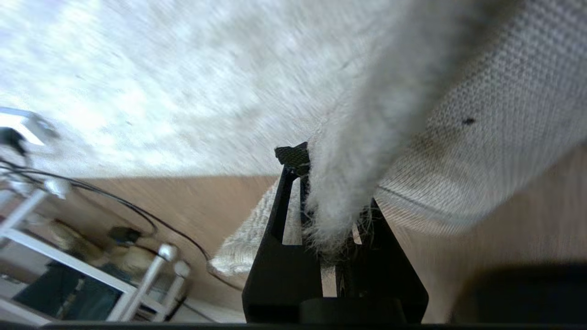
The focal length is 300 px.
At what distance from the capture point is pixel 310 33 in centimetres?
25.0

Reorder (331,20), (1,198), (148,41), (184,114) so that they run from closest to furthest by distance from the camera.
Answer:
1. (331,20)
2. (148,41)
3. (184,114)
4. (1,198)

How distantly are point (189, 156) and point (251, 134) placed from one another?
14.9 cm

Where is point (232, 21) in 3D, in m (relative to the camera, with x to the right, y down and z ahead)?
(-0.056, -0.132, 0.264)

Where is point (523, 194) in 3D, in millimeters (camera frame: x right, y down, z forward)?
(259, 27, 335)

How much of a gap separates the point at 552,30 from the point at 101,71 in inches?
17.89

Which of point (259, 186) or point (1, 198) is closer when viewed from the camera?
point (259, 186)

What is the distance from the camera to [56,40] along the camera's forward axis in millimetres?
358

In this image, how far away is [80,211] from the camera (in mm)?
1040

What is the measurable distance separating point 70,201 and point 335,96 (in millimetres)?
1065

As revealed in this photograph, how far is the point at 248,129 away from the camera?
0.376 metres

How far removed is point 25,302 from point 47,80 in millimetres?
1222

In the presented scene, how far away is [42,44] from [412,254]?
0.615 metres

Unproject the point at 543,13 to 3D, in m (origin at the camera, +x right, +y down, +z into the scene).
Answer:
(0.160, -0.101, 0.191)

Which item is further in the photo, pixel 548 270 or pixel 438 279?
pixel 438 279

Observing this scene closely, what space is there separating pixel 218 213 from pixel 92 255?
1175 mm

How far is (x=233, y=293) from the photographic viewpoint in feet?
3.983

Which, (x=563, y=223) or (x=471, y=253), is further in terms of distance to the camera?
(x=471, y=253)

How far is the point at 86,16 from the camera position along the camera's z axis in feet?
1.025

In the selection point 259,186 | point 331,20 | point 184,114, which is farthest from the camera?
point 259,186

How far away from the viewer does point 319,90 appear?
0.294m

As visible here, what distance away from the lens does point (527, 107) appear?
22.4cm

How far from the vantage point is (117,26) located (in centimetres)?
31.1
